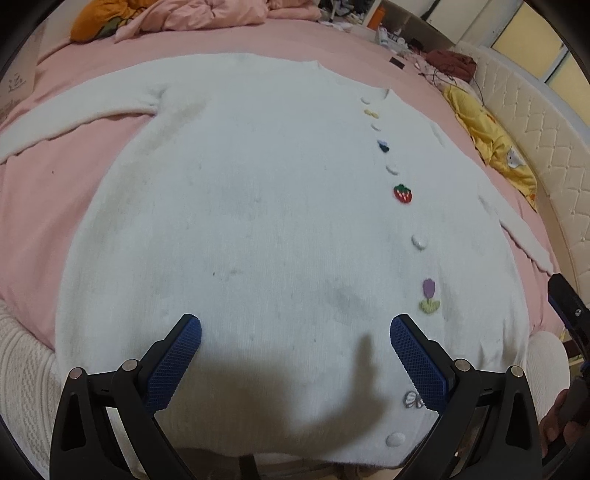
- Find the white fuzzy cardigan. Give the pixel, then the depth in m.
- (x=258, y=207), 0.155 meters
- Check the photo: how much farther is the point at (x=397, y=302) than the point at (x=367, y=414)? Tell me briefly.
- 0.040 meters.
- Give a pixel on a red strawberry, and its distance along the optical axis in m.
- (x=403, y=193), 0.196 meters
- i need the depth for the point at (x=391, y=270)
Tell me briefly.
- Estimated at 0.159 meters.
